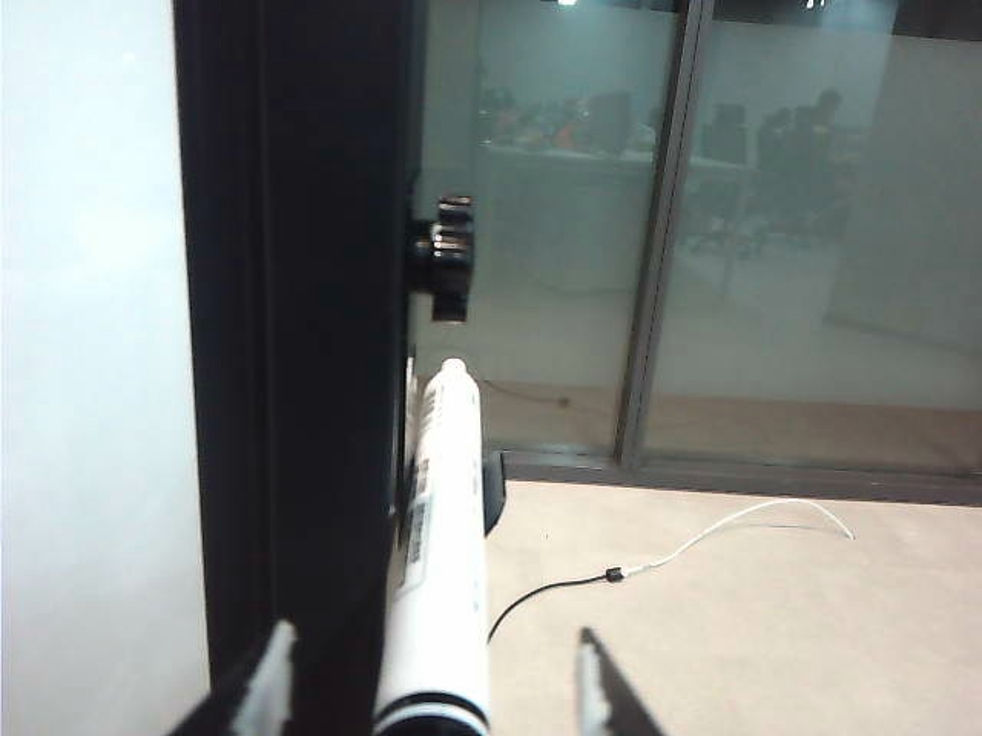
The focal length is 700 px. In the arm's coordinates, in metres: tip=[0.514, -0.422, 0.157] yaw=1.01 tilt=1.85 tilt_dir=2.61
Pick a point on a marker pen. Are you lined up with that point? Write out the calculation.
Marker pen: at (436, 552)
Where the gripper would land, going straight down: (434, 643)
Error right in the picture ≈ -0.002 m
Error up in the picture ≈ 0.020 m
Picture right, in the arm's axes = (cos(yaw), sin(yaw)) = (cos(1.01), sin(1.01)) = (0.532, 0.847)
Picture up, in the arm's axes = (-sin(yaw), cos(yaw)) = (-0.847, 0.532)
Move = error right * picture right + error up * picture up = -0.002 * (0.532, 0.847) + 0.020 * (-0.847, 0.532) = (-0.018, 0.009) m
Goal = tip + move = (0.514, -0.422) + (-0.018, 0.009) = (0.496, -0.413) m
Distance to move = sqrt((-0.018)^2 + 0.009^2) = 0.02012 m
Lined up (within 0.02 m)? 0.02012 >= 0.02, so no
